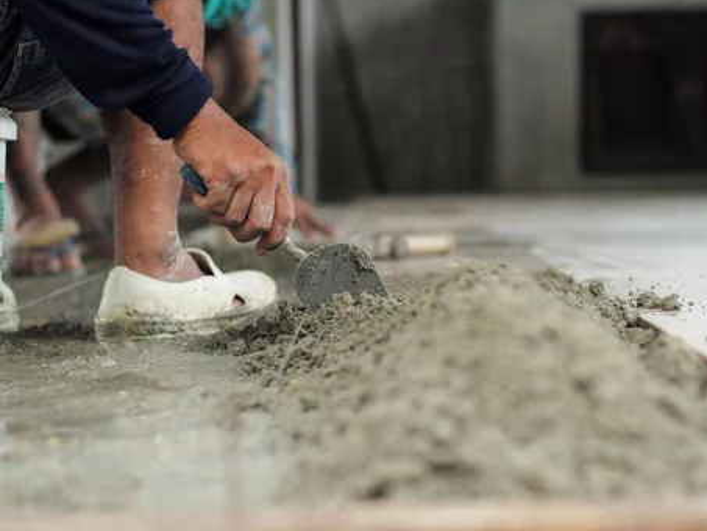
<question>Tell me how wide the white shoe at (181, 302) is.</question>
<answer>11.7 centimetres.</answer>
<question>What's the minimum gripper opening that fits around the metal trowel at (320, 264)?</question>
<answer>9.1 centimetres.</answer>
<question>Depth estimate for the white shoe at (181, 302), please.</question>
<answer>223.9 centimetres.</answer>
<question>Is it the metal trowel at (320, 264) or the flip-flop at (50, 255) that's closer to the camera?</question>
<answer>The metal trowel.</answer>
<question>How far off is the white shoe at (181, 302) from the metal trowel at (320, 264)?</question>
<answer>22.3 centimetres.</answer>
